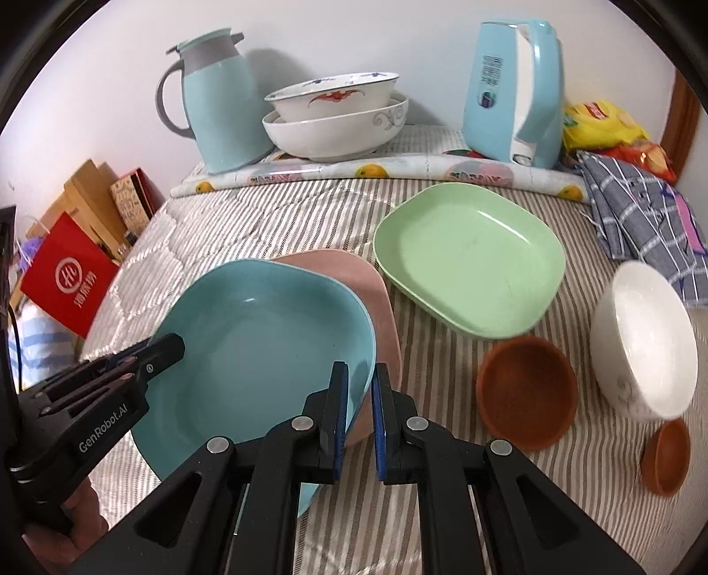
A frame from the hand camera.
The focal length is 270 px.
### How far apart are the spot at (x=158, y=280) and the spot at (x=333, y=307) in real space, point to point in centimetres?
about 25.3 cm

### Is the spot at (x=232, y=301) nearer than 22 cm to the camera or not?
yes

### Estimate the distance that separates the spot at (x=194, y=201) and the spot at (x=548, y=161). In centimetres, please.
about 50.2 cm

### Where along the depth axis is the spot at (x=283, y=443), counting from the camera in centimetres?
about 6.7 cm

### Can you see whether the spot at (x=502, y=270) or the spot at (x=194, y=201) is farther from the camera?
the spot at (x=194, y=201)

